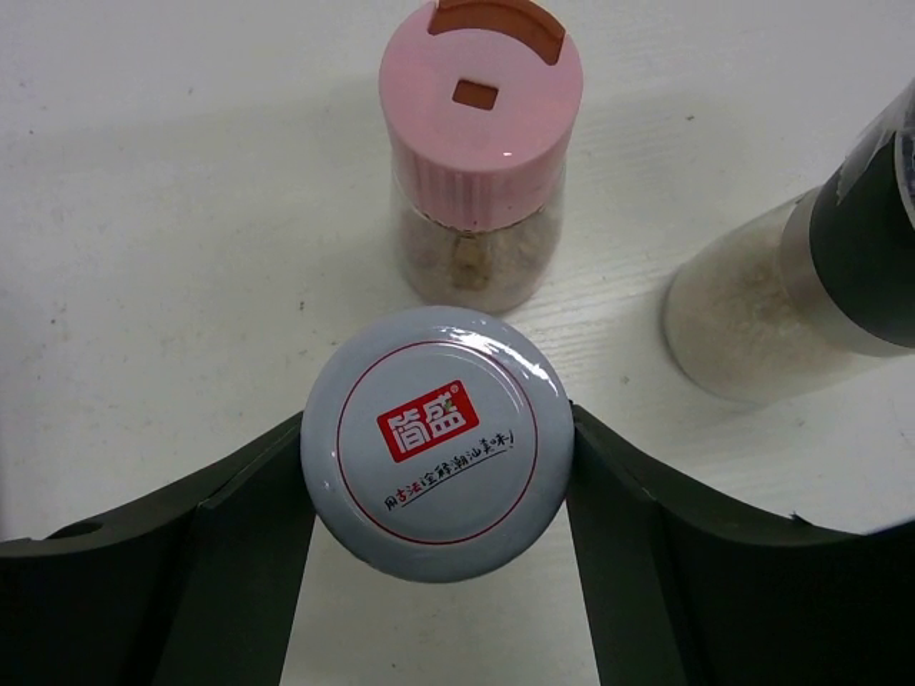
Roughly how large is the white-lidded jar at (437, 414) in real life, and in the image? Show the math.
Physical span ≈ 5.7 cm
Opposite edges: (437, 307), (437, 580)
Span in the image = 580 − 307 = 273 px
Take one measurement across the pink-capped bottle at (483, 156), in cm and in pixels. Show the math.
Physical span ≈ 4.1 cm
Opposite edges: (393, 156), (565, 156)
Span in the image = 565 − 393 = 172 px
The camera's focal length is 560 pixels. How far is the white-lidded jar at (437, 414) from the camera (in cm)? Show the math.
Distance = focal length × physical span ÷ span in the image = 560 × 5.7 ÷ 273 = 11.7 cm
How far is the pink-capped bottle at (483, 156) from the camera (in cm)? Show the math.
Distance = focal length × physical span ÷ span in the image = 560 × 4.1 ÷ 172 = 13.3 cm
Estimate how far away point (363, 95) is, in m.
0.24
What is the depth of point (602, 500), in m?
0.10
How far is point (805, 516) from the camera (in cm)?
21.1
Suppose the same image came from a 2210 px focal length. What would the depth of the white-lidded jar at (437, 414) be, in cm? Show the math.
Distance = focal length × physical span ÷ span in the image = 2210 × 5.7 ÷ 273 = 46.1 cm
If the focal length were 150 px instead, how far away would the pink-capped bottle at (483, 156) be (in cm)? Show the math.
Distance = focal length × physical span ÷ span in the image = 150 × 4.1 ÷ 172 = 3.6 cm
